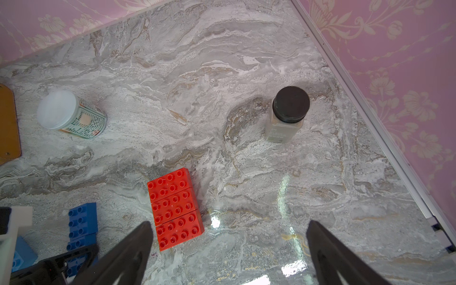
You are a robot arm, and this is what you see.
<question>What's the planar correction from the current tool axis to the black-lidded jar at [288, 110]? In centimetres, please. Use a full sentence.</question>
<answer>Aligning the claw with the black-lidded jar at [288, 110] in the gripper's frame takes 7.2 cm right and 3.1 cm up.</answer>
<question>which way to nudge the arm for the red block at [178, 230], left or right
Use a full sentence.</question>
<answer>Relative to the end effector, the red block at [178, 230] falls on the left.</answer>
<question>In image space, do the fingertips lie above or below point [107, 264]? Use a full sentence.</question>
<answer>In the picture, the fingertips are above point [107, 264].</answer>
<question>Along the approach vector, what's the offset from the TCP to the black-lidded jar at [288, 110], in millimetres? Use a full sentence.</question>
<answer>Along where the gripper points, the separation between its tips and the black-lidded jar at [288, 110] is 127 mm.</answer>
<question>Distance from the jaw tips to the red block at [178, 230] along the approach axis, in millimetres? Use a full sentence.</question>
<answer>Ignoring sideways offset, the red block at [178, 230] is ahead of the fingertips along the tool axis by 90 mm.</answer>
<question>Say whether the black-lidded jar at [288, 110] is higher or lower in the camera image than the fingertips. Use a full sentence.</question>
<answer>In the camera image, the black-lidded jar at [288, 110] appears higher than the fingertips.</answer>
